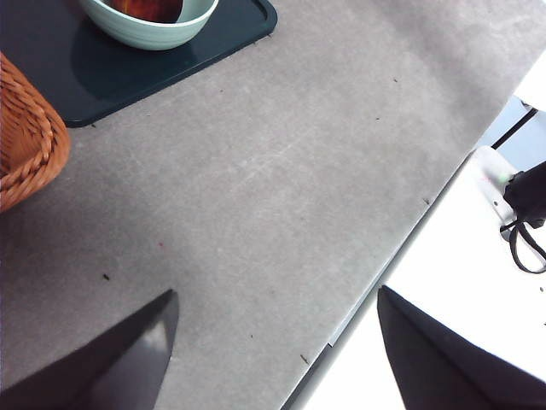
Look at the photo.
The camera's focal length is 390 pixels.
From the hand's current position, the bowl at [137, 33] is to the left.
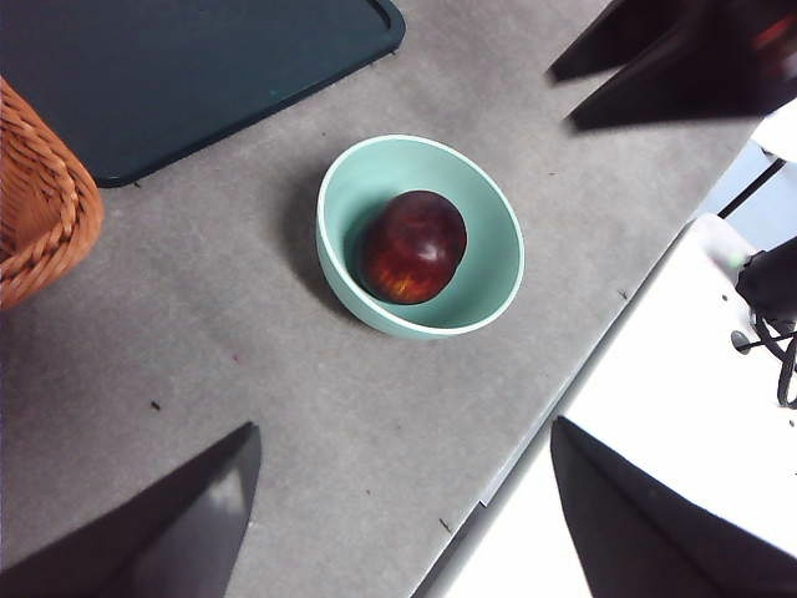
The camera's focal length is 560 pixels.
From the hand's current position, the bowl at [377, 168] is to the left.
